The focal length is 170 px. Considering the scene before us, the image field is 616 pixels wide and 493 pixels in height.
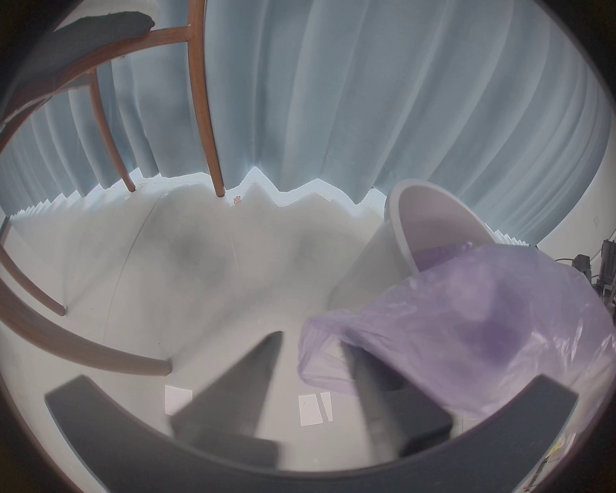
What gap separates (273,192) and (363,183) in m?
0.253

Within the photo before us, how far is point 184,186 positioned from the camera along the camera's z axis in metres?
0.420

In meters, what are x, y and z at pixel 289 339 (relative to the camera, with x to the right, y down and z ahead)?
(-0.033, 0.163, 0.270)

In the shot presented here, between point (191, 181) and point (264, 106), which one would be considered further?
point (191, 181)

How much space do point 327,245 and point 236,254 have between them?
0.208 m

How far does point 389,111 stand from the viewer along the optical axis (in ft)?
0.869

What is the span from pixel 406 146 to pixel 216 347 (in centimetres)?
63.2

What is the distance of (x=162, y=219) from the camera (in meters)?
0.344

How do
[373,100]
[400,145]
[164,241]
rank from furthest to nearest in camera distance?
[400,145]
[164,241]
[373,100]

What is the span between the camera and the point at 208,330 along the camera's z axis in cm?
24.8

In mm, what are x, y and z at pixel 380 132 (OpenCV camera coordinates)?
(159, -253, 306)

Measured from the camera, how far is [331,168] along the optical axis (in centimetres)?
45.4

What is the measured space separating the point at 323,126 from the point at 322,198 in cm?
20.3

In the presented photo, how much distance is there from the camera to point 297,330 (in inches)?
11.11

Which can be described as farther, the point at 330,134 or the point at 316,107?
the point at 330,134

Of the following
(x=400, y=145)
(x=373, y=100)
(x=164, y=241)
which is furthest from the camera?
(x=400, y=145)

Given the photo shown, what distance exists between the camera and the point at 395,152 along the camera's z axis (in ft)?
1.314

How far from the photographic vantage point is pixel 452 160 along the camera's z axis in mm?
397

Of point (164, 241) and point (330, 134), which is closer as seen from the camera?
point (164, 241)

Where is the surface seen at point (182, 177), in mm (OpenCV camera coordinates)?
(-385, -213, 412)

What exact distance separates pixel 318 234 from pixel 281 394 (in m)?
0.342

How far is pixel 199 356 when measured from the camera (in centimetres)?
21.8

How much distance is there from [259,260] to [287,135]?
0.896 ft
